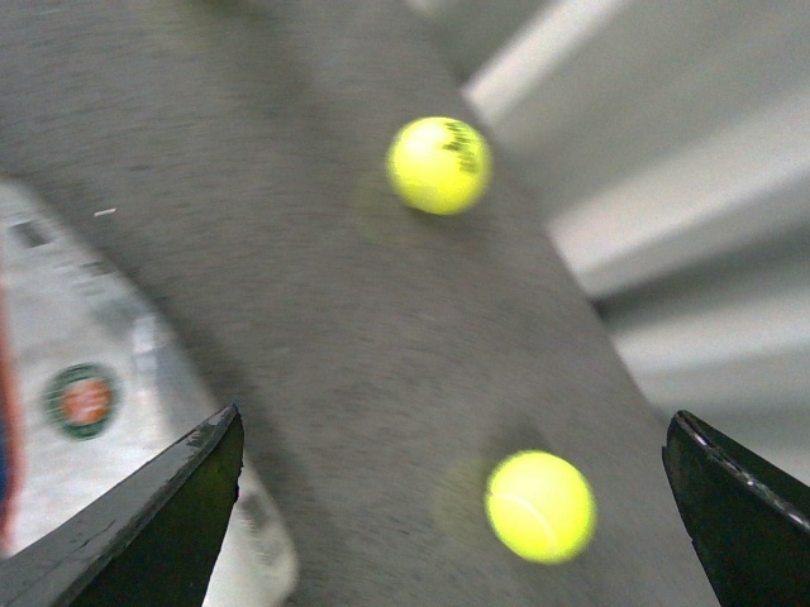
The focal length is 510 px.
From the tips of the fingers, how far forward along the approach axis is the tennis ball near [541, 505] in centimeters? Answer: 12.5
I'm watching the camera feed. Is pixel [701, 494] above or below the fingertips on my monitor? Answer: below
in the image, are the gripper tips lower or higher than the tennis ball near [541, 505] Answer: higher
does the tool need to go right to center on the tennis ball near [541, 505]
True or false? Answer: true
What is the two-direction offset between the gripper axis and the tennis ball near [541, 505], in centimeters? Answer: 7.2 to the right, 18.1 down
